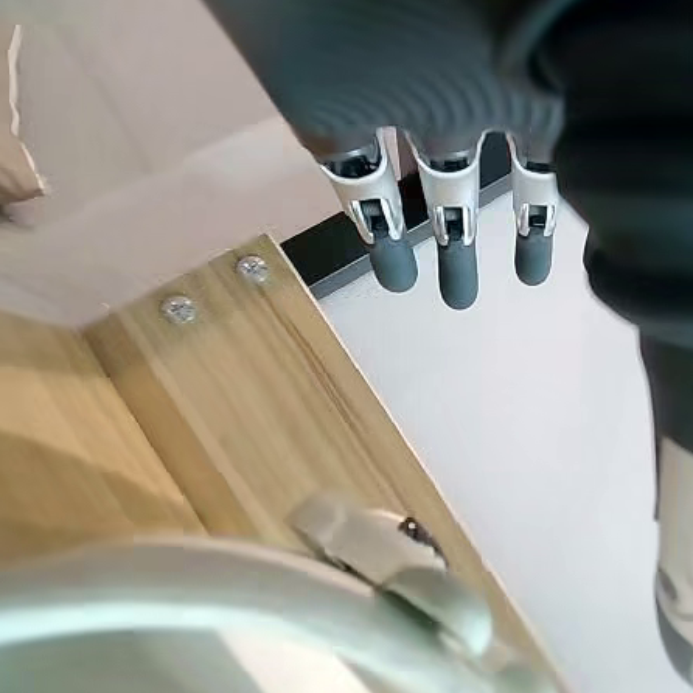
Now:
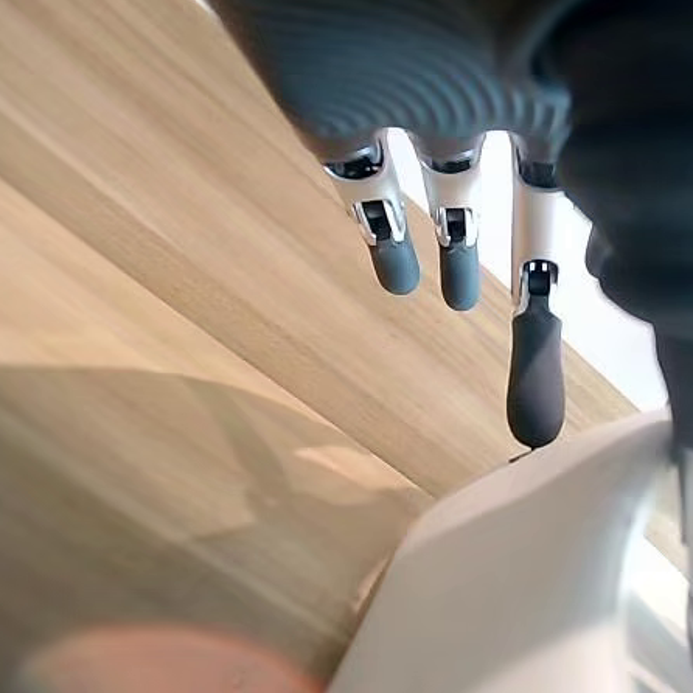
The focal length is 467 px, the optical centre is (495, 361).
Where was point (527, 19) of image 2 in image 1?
on the gripper
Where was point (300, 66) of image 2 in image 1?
on the gripper
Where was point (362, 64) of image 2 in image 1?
on the gripper
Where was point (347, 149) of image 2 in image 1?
on the gripper
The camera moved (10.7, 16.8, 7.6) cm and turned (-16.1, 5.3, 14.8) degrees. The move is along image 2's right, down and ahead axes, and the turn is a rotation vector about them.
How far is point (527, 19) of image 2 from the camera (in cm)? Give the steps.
Same point in image 1: it moves with the camera, so can't triangulate
Depth: about 5.2 cm
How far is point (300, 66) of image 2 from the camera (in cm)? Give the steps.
Same point in image 1: it moves with the camera, so can't triangulate
Depth: about 6.7 cm
